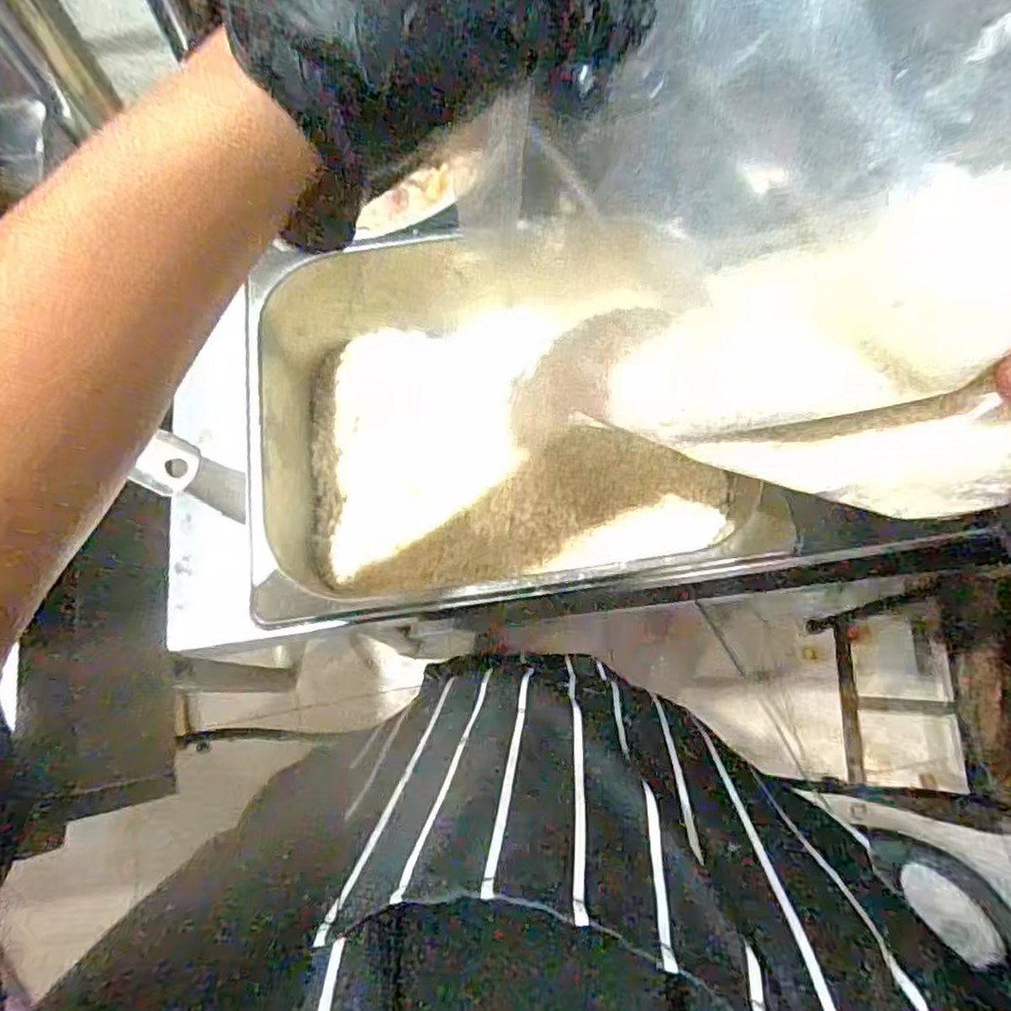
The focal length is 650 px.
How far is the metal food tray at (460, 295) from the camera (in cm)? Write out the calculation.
Edges: (249, 494), (786, 497)
Real span ≈ 38.2 cm
Span in pixels = √((786 - 249)² + (497 - 494)²) = 537 px
Distance from the camera = focal length · real span / span in pixels = 650 · 38.2 / 537 = 46.2 cm
